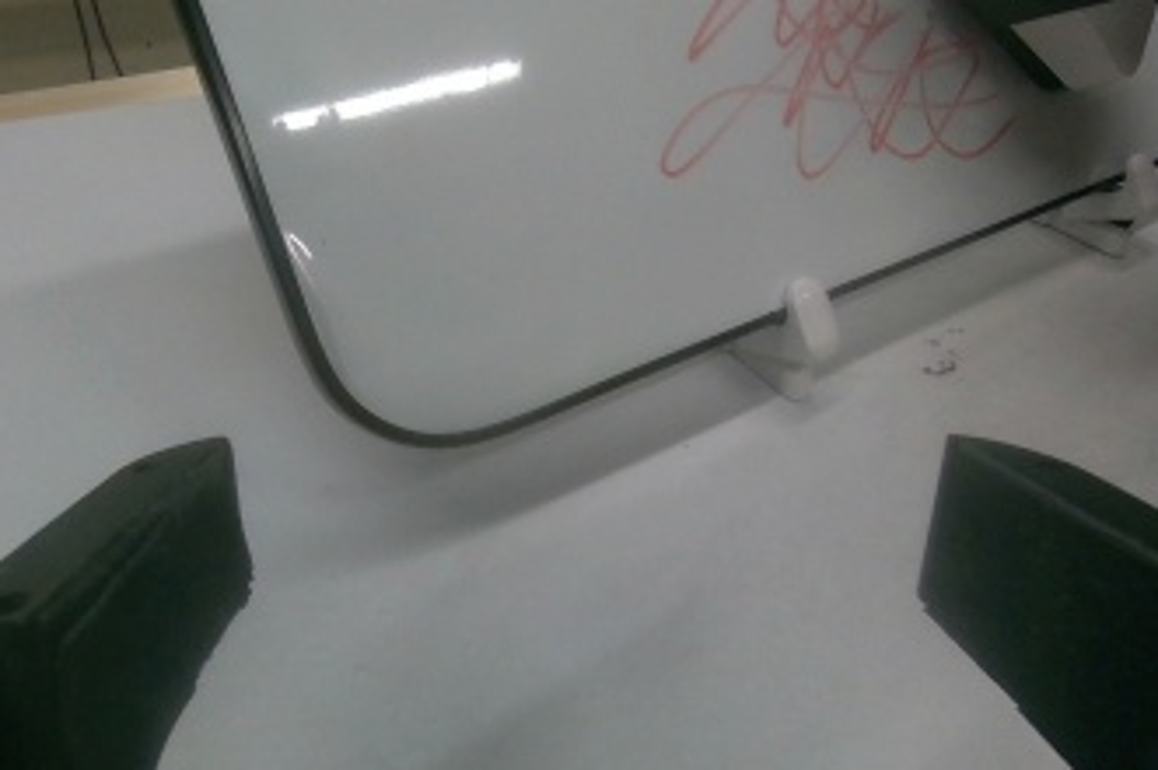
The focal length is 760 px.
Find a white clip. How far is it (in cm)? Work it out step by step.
Position in the image: (792, 344)
Edges: (764, 377), (831, 305)
Apparent span = sqrt((831 - 764)^2 + (377 - 305)^2) = 98 px
True span ≈ 2.8 cm
Distance = focal length * true span / apparent span = 760 * 2.8 / 98 = 21.7 cm
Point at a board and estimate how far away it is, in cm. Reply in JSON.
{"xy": [551, 180], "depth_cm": 17.9}
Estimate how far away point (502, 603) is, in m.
0.174
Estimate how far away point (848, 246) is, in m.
0.218
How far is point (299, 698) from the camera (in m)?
0.157
